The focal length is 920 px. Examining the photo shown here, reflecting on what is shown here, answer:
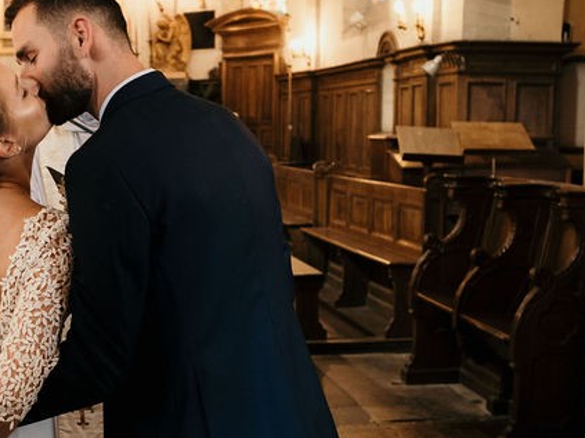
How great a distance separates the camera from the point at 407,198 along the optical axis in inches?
311

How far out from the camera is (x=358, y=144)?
11.7 m

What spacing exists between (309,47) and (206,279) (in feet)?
38.5

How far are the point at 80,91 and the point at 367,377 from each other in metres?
4.64

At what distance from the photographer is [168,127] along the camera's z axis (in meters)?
1.73

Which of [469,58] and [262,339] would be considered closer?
[262,339]

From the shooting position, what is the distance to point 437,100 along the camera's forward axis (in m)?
9.21

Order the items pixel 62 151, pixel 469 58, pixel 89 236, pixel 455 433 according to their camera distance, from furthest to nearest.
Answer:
pixel 469 58 > pixel 455 433 > pixel 62 151 > pixel 89 236

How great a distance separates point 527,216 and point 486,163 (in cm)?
252

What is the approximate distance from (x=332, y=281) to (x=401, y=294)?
303 centimetres

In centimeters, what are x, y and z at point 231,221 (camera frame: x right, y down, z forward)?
(-12, 1, 175)

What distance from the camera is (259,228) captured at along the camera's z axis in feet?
5.89

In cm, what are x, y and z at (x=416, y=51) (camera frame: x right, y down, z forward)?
(120, -166, 945)

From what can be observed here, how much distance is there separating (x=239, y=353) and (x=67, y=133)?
4.74 ft

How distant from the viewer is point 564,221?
4.74 m

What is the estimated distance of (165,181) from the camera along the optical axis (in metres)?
1.69

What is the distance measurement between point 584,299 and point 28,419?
11.8 feet

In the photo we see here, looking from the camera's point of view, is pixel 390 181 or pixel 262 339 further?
pixel 390 181

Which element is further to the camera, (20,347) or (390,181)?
(390,181)

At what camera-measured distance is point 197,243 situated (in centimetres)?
172

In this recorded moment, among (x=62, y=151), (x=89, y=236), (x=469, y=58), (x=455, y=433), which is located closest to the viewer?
(x=89, y=236)

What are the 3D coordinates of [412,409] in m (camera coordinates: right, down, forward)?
(0.68, 1.11, 5.49)

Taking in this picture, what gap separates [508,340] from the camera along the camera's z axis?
5.01 meters
